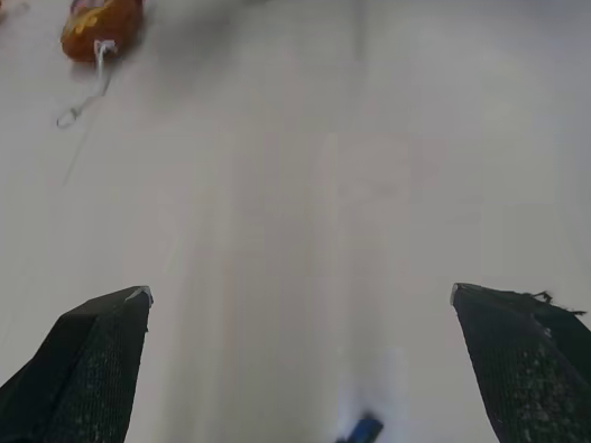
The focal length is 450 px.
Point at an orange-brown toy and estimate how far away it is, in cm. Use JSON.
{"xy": [104, 14], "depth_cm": 34.9}
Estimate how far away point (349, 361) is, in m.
0.21
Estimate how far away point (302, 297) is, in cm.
23.4
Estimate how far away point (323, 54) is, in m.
0.33
